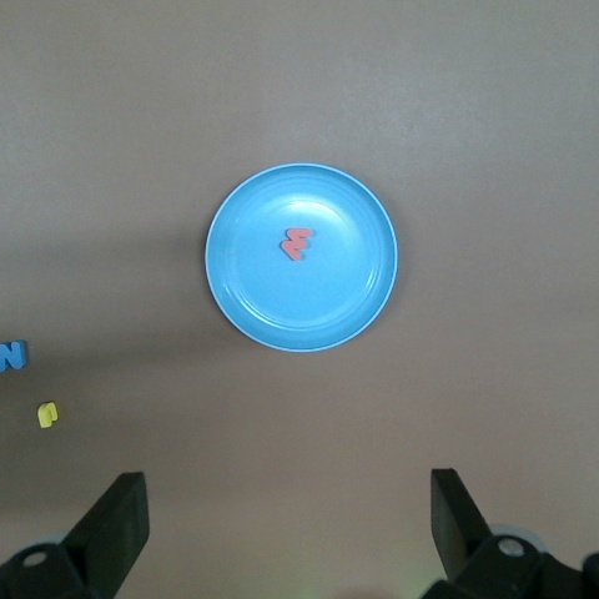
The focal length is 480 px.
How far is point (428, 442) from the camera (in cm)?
59.1
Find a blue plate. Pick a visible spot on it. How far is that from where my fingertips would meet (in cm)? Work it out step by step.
Where the fingertips would meet: pixel (290, 477), depth: about 16.4 cm
Blue plate: pixel (345, 293), depth: about 52.7 cm
Ahead = object depth - fingertip depth = 52.7 - 16.4 = 36.3 cm
Right of the fingertips: about 3.6 cm
Down from the fingertips: about -6.8 cm
Total distance = sqrt(ahead^2 + right^2 + down^2) = sqrt(36.3^2 + 3.6^2 + (-6.8)^2) = 37.1 cm
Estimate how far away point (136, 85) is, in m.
0.47
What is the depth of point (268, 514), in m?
0.60
